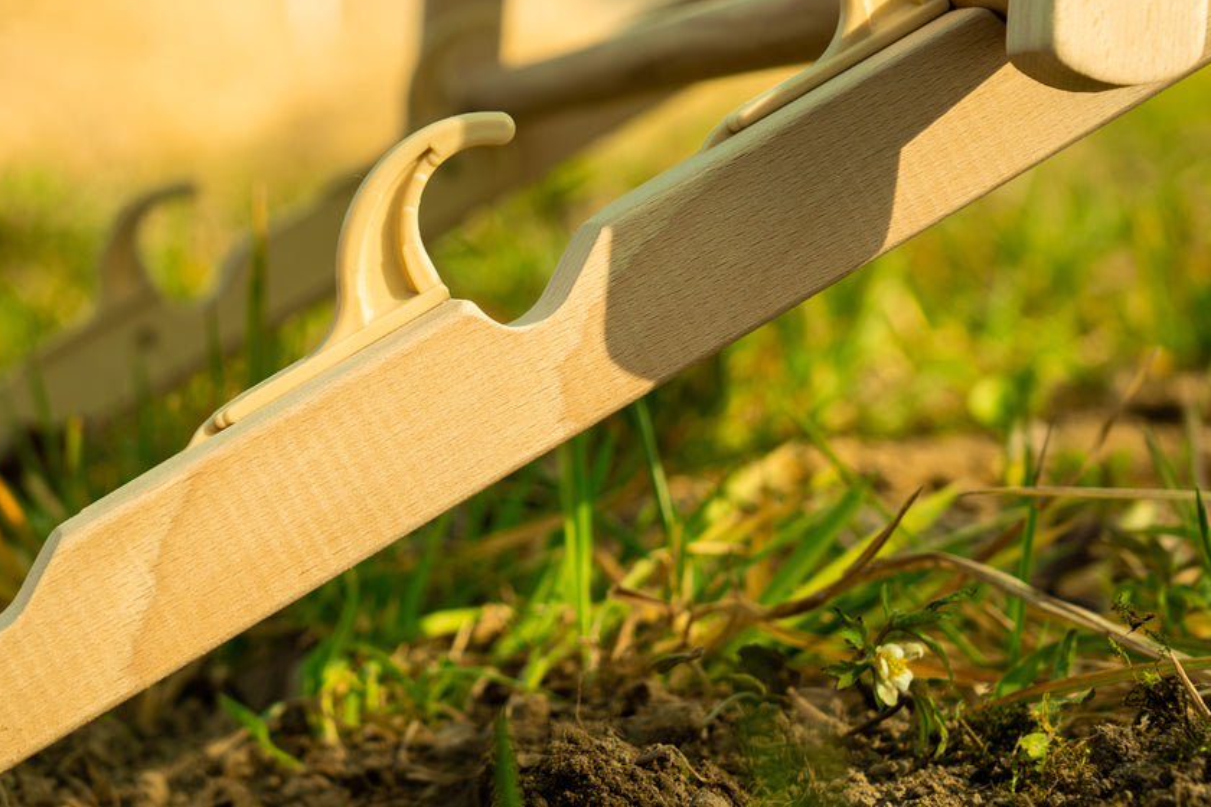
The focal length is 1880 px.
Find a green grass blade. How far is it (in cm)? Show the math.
Pixel: (578, 529)
Endpoints: (573, 438), (584, 636)
Span in pixels = √((584 - 573)² + (636 - 438)²) = 198 px
Actual span ≈ 5.2 cm
Distance = focal length × actual span / span in pixels = 1880 × 5.2 / 198 = 49.4 cm
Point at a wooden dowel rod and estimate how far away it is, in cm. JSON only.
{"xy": [721, 38], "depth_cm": 47.5}
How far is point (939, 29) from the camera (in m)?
0.40
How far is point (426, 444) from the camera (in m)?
0.40
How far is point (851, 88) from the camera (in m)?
0.40
